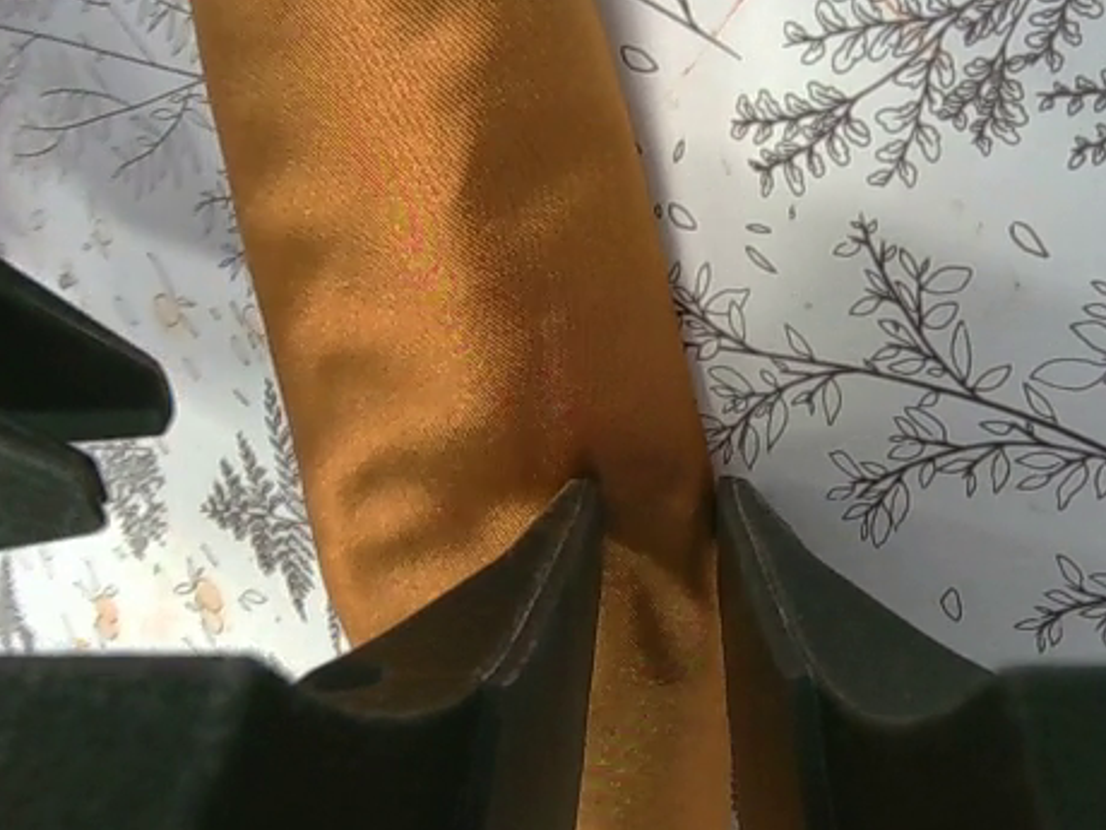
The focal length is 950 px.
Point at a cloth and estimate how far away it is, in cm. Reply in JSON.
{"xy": [441, 186], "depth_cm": 12.7}
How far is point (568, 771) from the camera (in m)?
0.11
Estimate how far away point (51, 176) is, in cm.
23.1
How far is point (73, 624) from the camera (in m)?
0.30
